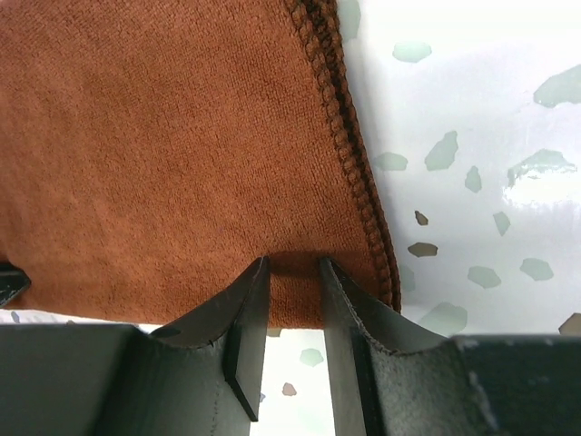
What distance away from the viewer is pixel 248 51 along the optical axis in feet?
0.415

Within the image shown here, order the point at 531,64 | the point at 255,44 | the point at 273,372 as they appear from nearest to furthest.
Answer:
the point at 531,64, the point at 255,44, the point at 273,372

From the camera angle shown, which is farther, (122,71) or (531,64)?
(122,71)

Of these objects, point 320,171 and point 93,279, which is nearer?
point 320,171

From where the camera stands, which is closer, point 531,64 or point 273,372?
point 531,64

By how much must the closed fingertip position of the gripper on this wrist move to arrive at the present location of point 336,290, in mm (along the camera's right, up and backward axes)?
(13, -2, 43)

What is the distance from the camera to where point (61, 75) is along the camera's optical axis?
0.168m

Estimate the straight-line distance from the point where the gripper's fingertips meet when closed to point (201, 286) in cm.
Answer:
5.2

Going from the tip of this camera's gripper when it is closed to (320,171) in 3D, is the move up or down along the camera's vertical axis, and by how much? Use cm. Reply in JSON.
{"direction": "up", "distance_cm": 3.7}

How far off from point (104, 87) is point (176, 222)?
0.068m

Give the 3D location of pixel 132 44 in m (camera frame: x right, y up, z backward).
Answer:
(-0.068, 0.073, -0.145)

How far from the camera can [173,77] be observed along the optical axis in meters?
0.143

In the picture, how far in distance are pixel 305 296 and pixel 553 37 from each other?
0.388 feet

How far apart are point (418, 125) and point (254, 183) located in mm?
65

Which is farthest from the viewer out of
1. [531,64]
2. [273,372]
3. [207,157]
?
[273,372]

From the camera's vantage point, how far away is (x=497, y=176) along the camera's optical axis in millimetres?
113

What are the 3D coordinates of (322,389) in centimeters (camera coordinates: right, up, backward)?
(1.3, -8.5, -18.3)

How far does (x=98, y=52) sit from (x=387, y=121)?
0.127 meters

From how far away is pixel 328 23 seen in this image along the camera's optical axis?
0.374 ft

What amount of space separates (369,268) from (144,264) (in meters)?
0.119

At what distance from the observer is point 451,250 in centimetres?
12.8

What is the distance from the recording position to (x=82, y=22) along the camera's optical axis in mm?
150

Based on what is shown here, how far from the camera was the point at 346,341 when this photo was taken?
7.6 cm

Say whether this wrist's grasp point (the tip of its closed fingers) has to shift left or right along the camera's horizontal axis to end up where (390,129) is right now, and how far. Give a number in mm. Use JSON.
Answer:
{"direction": "right", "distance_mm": 33}

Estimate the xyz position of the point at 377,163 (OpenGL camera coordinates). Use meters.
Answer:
(0.028, 0.022, -0.128)

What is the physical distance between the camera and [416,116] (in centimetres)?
11.7

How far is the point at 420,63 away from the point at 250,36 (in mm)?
59
